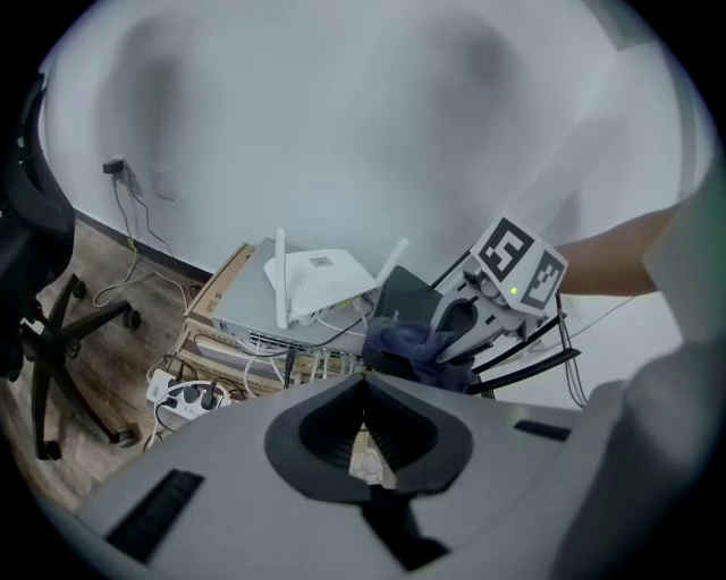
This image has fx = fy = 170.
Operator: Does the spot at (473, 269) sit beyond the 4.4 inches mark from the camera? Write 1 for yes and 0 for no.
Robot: 1
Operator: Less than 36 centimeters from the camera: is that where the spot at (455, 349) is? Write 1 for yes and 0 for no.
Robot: 1
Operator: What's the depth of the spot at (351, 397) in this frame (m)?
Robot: 0.089 meters
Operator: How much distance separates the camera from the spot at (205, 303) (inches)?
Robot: 8.9 inches
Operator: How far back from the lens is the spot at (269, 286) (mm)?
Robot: 252 millimeters
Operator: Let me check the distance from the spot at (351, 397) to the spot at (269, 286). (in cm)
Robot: 22.7 centimeters
